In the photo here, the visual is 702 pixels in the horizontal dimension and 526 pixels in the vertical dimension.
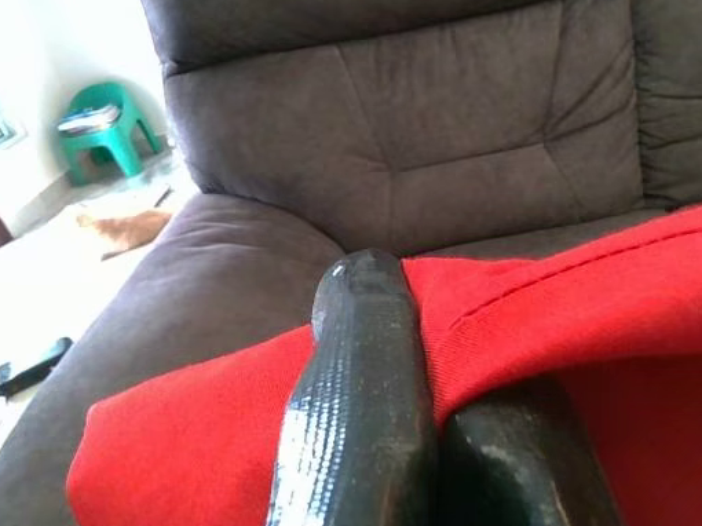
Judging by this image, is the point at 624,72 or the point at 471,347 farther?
the point at 624,72

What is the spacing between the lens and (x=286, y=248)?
74.4 cm

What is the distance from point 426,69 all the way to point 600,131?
270mm

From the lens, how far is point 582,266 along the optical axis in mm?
62

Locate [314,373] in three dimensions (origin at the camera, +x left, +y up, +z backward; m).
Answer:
(0.004, -0.012, -0.061)

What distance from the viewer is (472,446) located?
54 mm

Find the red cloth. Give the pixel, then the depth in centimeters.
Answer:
(614, 320), 5.5 centimeters

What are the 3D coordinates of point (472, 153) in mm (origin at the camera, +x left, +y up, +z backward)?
(-173, 156, -786)

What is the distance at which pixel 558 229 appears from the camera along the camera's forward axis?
805mm

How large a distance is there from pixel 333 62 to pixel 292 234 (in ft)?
0.82

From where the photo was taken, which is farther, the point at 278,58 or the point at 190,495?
the point at 278,58

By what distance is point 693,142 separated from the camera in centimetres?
79.3

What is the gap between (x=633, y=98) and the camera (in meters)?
0.79

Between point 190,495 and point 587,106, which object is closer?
point 190,495

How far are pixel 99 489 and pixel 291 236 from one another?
68.3cm

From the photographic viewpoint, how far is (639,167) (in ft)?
2.66

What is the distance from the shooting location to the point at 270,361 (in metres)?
0.10

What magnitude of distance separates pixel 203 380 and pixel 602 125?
81.8 centimetres
